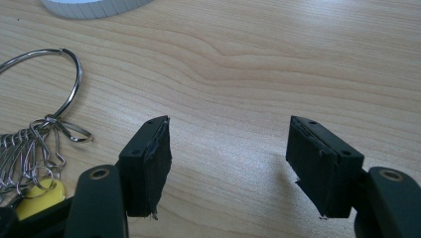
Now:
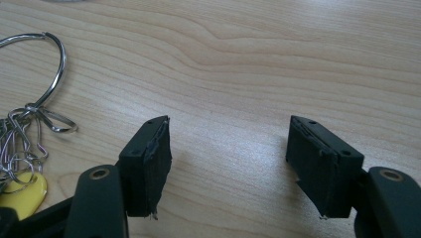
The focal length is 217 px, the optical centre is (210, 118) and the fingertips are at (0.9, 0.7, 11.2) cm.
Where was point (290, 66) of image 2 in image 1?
[290, 82]
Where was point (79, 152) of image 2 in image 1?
[95, 160]
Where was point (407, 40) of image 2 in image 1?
[396, 58]
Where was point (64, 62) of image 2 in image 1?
[80, 76]
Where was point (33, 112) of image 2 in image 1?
[52, 123]
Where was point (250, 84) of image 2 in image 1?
[253, 98]
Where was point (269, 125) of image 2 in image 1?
[271, 136]
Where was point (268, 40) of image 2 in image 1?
[269, 57]
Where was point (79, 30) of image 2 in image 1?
[94, 46]
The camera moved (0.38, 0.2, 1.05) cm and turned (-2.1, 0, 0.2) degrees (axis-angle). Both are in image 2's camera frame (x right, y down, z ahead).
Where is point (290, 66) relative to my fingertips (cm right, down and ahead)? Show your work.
Match in image 1: (290, 82)
Lens distortion: small
Corrected for the turn = (290, 82) rotated by (2.1, 0, -0.2) degrees = (290, 73)
Shift in y = 73 − 66 = 7 px, too small to triangulate
Estimated depth ≈ 13.3 cm
Right of the camera = (x − centre x) × depth ÷ focal length = (290 − 210) × 13.3 ÷ 217 = 4.9 cm
Down from the camera = (y − centre y) × depth ÷ focal length = (66 − 118) × 13.3 ÷ 217 = -3.2 cm
Offset = (right, down, depth) − fingertips = (4.9, -3.2, 13.3) − (0.9, 0.7, 11.2) = (4.0, -3.9, 2.1) cm
Between the fingers? no
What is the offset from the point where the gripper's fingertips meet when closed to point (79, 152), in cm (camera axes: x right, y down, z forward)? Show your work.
Match in image 1: (95, 160)
Lens distortion: small
Corrected for the turn = (95, 160) rotated by (2.1, 0, -0.2) degrees = (96, 152)
Shift in x = 96 − 79 = 17 px
Pixels from centre = 96 − 210 = -114 px
Depth = (focal length × move right − pixels from centre × move ahead) ÷ shift = (217 × 0.38 − (-114) × 1.05) ÷ 17 = (82.46 − (-119.7)) ÷ 17 = 202.16 ÷ 17 = 11.9 cm
Right of the camera = (x − centre x) × depth ÷ focal length = (79 − 210) × 11.9 ÷ 217 = -7.2 cm
Down from the camera = (y − centre y) × depth ÷ focal length = (152 − 118) × 11.9 ÷ 217 = 1.9 cm
Offset = (right, down, depth) − fingertips = (-7.2, 1.9, 11.9) − (0.9, 0.7, 11.2) = (-8.1, 1.2, 0.7) cm
Between the fingers? no
